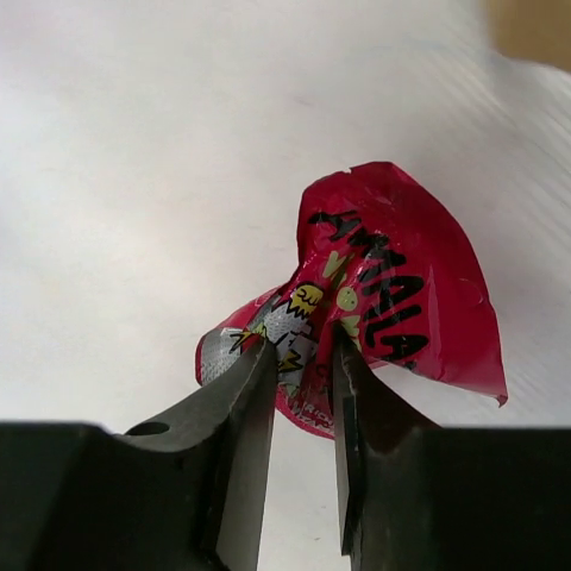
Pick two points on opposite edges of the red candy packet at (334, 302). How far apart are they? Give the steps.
Real span ≈ 7.5 cm
Endpoints: (218, 326), (480, 274)
Apparent span = √((480 - 218)² + (326 - 274)²) = 267 px
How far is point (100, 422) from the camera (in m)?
0.252
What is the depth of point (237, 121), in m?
0.177
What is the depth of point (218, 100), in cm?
17.6
